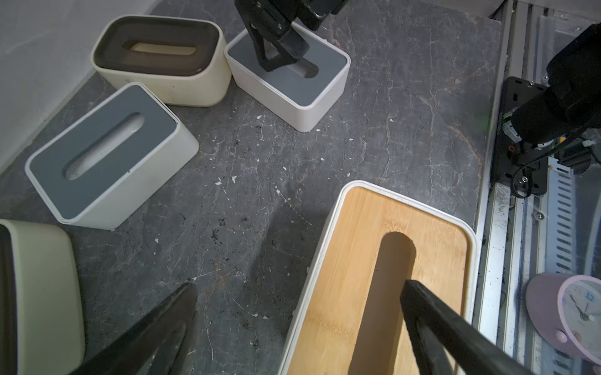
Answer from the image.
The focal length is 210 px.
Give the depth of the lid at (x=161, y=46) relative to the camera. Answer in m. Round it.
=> roughly 0.34 m
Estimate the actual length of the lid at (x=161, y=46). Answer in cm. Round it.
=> roughly 19 cm
